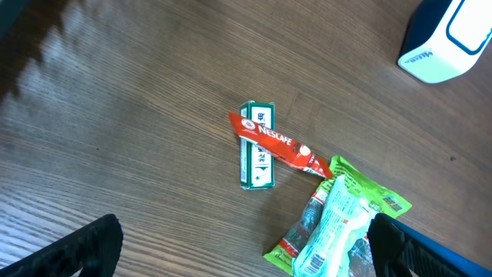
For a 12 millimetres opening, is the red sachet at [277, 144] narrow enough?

no

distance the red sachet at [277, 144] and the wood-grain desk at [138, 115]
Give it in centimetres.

15.2 centimetres

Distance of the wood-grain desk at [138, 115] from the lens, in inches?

10.3 inches

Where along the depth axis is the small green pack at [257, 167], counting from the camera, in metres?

0.272 metres

